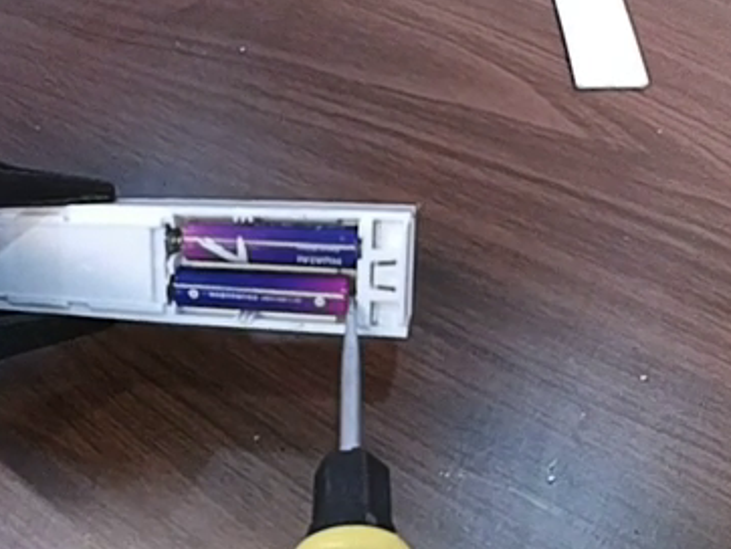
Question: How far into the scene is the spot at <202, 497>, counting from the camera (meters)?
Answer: 0.198 m.

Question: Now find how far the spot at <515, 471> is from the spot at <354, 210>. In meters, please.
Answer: 0.093 m.

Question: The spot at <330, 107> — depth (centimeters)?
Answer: 25.2 cm.

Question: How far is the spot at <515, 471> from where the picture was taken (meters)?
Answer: 0.191 m.

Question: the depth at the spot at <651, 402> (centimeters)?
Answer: 19.4 cm.

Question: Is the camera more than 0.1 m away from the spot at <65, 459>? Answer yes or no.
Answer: Yes.

